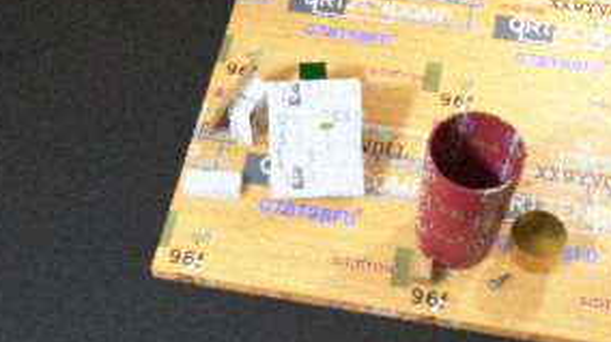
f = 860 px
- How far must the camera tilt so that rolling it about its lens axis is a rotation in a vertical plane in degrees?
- 57 deg.
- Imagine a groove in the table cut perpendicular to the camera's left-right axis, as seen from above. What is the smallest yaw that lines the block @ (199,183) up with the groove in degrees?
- 83 deg.
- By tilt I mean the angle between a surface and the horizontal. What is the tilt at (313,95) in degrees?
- 36 deg.
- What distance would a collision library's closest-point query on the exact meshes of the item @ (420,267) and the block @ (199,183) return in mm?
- 267 millimetres.
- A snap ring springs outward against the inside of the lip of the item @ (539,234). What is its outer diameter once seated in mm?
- 76 millimetres.
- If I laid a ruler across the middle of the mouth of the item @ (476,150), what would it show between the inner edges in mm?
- 114 millimetres.
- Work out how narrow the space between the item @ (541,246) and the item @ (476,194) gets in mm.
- 12 millimetres.
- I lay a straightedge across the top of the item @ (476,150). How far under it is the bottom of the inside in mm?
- 209 millimetres.
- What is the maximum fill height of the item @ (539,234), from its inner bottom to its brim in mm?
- 54 millimetres.
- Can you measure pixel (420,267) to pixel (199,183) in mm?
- 345 millimetres.
